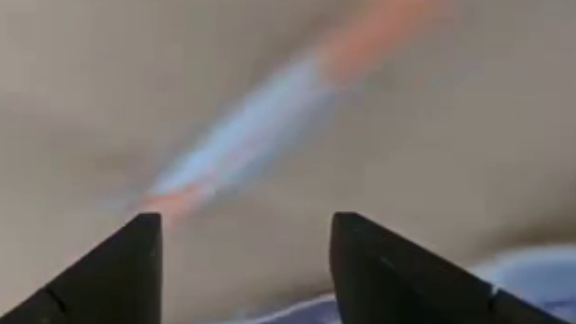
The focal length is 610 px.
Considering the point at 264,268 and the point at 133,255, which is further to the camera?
the point at 264,268

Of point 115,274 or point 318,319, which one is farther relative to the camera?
point 318,319

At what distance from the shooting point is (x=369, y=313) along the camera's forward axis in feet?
0.30

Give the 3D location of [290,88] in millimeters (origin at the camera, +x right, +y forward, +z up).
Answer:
(0, 165, 20)

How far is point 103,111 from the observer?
16.7 centimetres

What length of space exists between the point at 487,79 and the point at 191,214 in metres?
0.09

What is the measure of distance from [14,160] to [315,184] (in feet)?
0.30

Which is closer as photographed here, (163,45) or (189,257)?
(163,45)

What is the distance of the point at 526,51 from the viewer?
16.2 centimetres

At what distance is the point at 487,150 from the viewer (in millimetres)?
176

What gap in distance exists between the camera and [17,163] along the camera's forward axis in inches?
6.88

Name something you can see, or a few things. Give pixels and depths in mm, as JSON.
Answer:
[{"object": "wrapped orange-and-white toothbrush", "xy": [337, 55], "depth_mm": 160}]

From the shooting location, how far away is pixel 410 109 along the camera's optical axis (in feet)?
0.56

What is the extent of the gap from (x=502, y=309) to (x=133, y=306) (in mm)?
44

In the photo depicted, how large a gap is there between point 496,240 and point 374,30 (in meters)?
0.08

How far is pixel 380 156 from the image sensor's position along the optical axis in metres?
0.18

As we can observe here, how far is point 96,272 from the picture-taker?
0.08 metres

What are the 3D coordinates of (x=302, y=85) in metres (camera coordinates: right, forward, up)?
(0.003, 0.164, 0.021)
